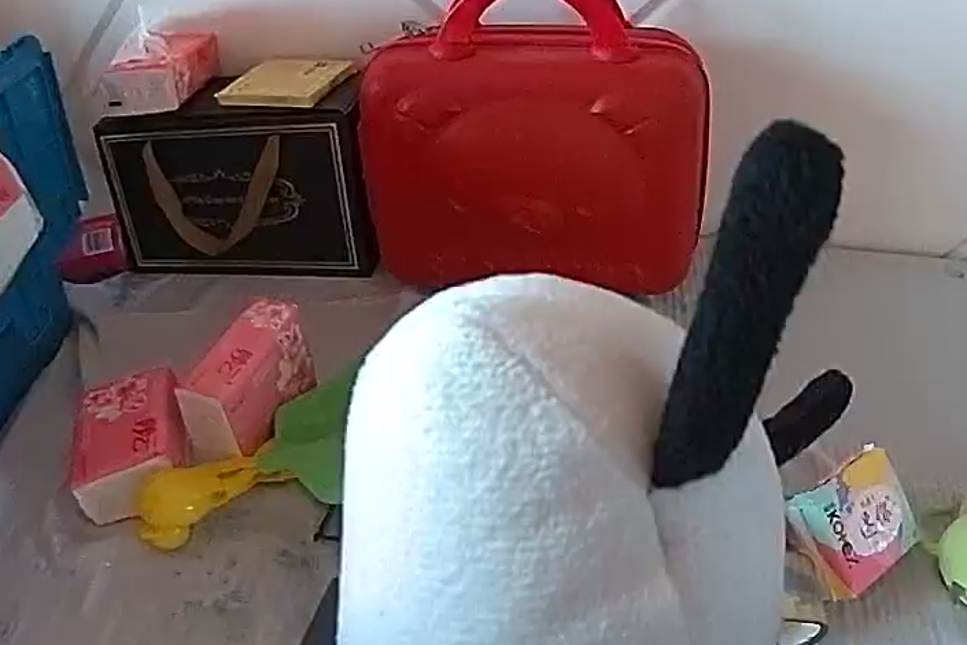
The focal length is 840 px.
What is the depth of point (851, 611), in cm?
52.7
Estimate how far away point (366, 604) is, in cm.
8.7
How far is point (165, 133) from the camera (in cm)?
73.1
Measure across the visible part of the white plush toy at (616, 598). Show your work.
Real size: about 4.8 cm
Endpoints: (343, 538), (776, 634)
Size in the image = sqrt((776 - 343)^2 + (634 - 538)^2) = 444 px
